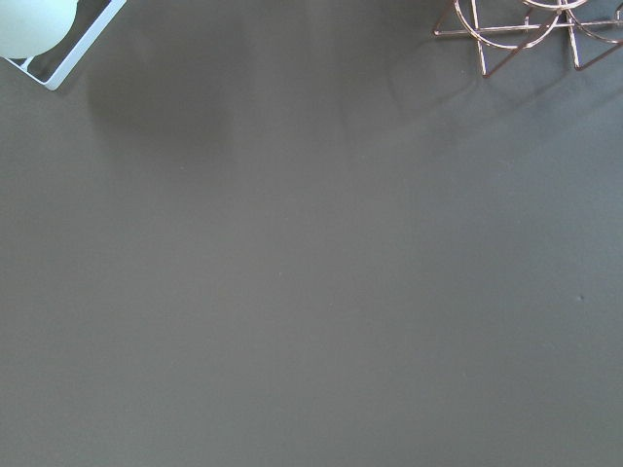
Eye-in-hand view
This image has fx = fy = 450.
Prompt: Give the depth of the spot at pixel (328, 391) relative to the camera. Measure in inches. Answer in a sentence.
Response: The camera is separated from the spot at pixel (328, 391) by 15.2 inches.

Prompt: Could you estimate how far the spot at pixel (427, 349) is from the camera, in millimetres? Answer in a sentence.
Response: The distance between the lens and the spot at pixel (427, 349) is 392 millimetres.

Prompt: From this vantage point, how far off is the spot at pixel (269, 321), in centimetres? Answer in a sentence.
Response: Measured from the camera, the spot at pixel (269, 321) is 38.6 centimetres away.

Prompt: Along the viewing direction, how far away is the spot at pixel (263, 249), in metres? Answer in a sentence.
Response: From the lens, the spot at pixel (263, 249) is about 0.389 metres away.

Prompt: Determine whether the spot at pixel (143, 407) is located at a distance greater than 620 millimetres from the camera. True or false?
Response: false

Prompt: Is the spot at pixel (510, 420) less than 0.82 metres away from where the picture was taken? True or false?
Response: true

